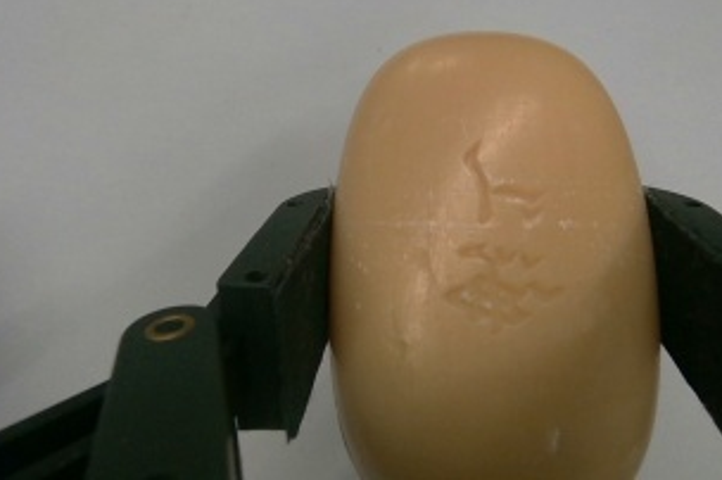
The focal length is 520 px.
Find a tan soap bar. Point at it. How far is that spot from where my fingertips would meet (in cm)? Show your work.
Where the fingertips would meet: pixel (476, 229), depth ≈ 11.4 cm
Tan soap bar: pixel (497, 324), depth ≈ 7.5 cm
Forward = object depth - fingertip depth = 7.5 - 11.4 = -3.9 cm
Right of the fingertips ≈ 0.0 cm
Down from the fingertips ≈ 1.1 cm
Total distance = √(forward² + right² + down²) = √((-3.9)² + 0.0² + 1.1²) = 4.1 cm
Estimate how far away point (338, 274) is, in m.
0.085
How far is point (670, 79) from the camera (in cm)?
20.1
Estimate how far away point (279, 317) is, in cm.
6.8
